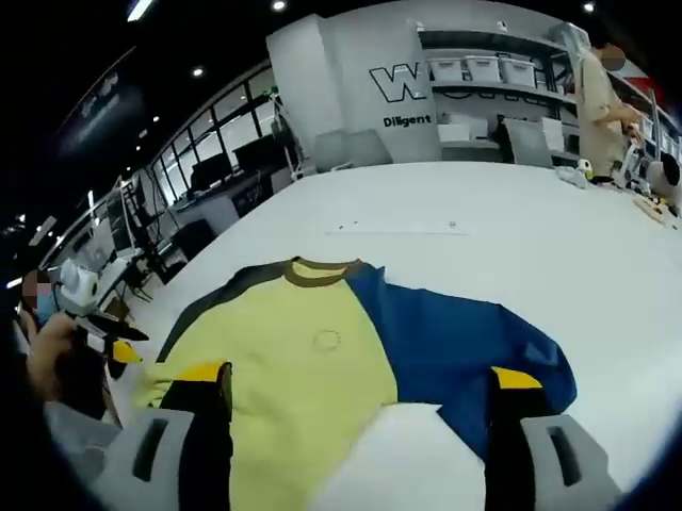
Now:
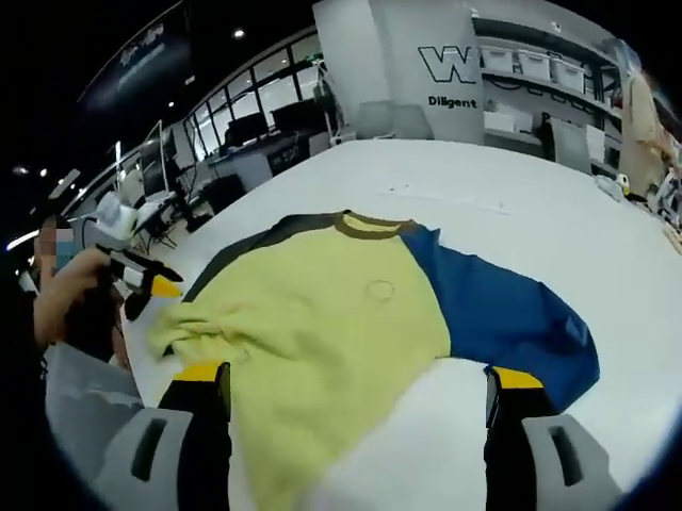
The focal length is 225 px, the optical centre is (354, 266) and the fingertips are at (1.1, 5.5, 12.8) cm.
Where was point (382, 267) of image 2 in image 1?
[328, 315]
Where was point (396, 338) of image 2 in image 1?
[343, 388]
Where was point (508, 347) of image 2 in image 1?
[463, 384]
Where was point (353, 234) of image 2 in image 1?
[301, 283]
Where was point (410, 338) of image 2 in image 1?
[356, 387]
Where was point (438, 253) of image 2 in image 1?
[383, 293]
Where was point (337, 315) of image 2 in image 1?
[287, 370]
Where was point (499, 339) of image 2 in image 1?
[452, 375]
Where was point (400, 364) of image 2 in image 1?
[347, 415]
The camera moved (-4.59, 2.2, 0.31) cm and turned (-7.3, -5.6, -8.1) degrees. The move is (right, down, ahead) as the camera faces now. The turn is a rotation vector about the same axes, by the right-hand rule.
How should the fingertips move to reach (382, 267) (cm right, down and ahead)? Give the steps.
In image 1: (328, 315)
Lens distortion: small
Corrected for the turn = (328, 315) rotated by (7.3, 5.6, 8.1) degrees = (346, 283)
Disparity in x = 346 - 382 = -36 px
Pixels from centre = 346 - 354 = -8 px
Depth = (focal length * move right - pixels from centre * move ahead) / disparity = (225 * (-4.59) - (-8) * 0.31) / (-36) = (-1032.75 - (-2.48)) / (-36) = -1030.27 / (-36) = 28.6 cm
Right of the camera = (x - centre x) * depth / focal length = (382 - 354) * 28.6 / 225 = 3.6 cm
Down from the camera = (y - centre y) * depth / focal length = (267 - 266) * 28.6 / 225 = 0.1 cm
Offset = (right, down, depth) - fingertips = (3.6, 0.1, 28.6) - (1.1, 5.5, 12.8) = (2.5, -5.4, 15.8) cm
Would the fingertips close on that exact spot? no
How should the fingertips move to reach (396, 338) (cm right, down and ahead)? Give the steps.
In image 1: (343, 388)
Lens distortion: too large to triangulate
Depth by eye ~ 20.2 cm
Right of the camera ~ 4.0 cm
Down from the camera ~ 6.7 cm
Offset = (right, down, depth) - fingertips = (4.0, 6.7, 20.2) - (1.1, 5.5, 12.8) = (2.9, 1.2, 7.4) cm
Would the fingertips close on that exact spot? no
